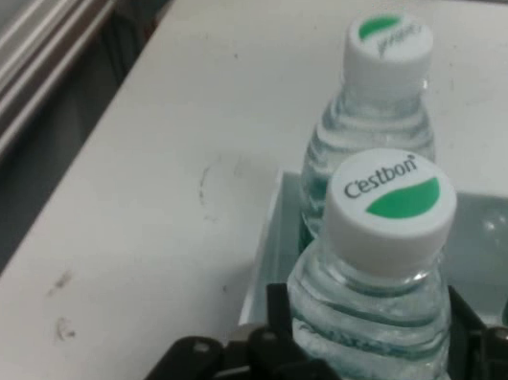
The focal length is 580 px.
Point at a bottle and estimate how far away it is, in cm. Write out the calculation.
Position in the image: (378, 112)
Edge pixels: (313, 132), (432, 134)
Size in the image = √((432 - 313)² + (134 - 132)²) = 119 px
Physical size ≈ 5.0 cm
Depth = focal length · physical size / size in the image = 580 · 5.0 / 119 = 24.4 cm
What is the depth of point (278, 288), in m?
0.17
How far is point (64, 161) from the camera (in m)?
0.84
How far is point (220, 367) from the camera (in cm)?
13.0
